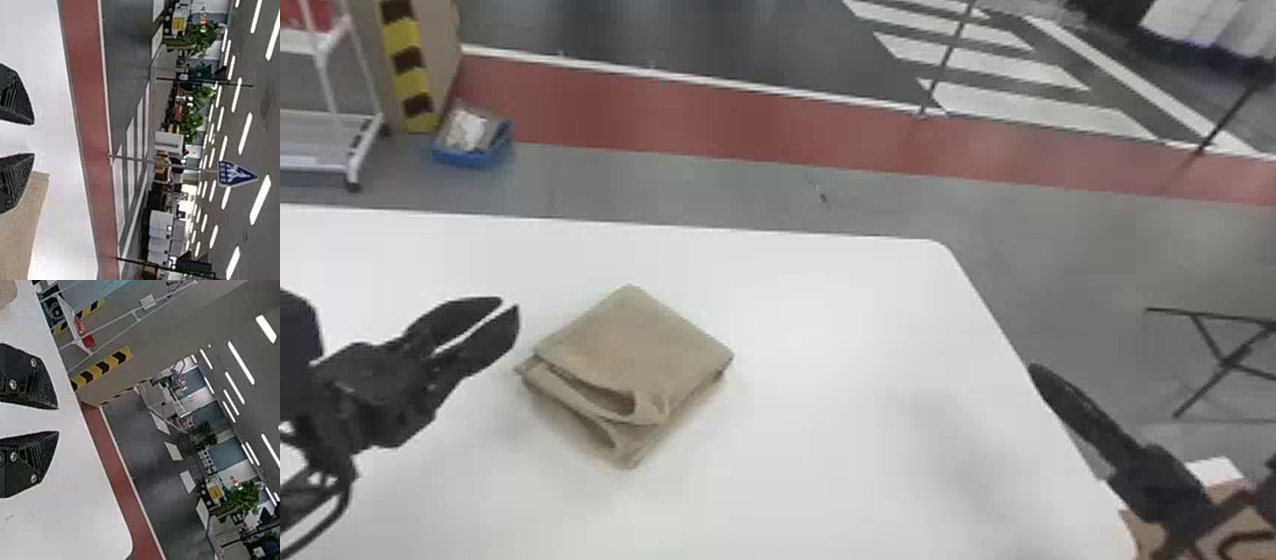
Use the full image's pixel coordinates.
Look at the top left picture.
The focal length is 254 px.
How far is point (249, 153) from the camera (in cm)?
648.3
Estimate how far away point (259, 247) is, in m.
4.922
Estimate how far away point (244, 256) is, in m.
5.681
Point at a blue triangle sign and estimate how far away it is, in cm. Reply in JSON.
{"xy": [237, 174], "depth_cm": 320.5}
